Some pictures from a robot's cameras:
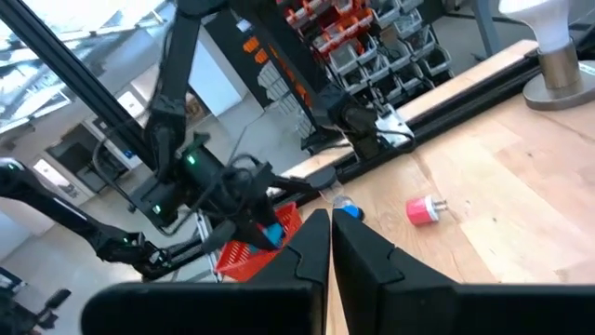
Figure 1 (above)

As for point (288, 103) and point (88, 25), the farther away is point (88, 25).
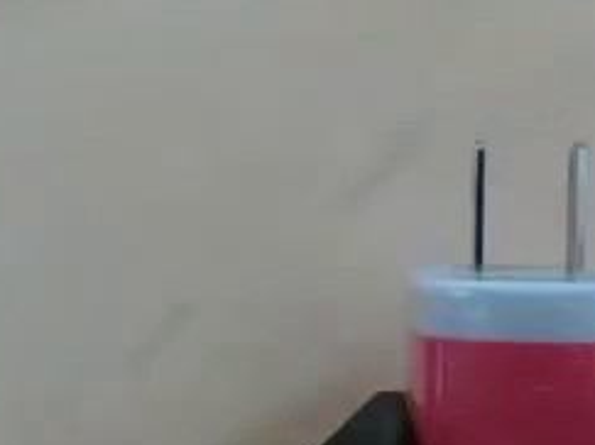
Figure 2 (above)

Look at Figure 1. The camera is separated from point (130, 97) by 4.0 m.
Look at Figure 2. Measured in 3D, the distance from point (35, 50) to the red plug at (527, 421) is 0.1 m.
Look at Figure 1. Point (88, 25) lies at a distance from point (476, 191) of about 4.3 m.
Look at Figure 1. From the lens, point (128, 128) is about 0.6 m away.
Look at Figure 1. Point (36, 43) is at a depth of 0.5 m.
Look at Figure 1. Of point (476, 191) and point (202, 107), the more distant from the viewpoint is point (202, 107).
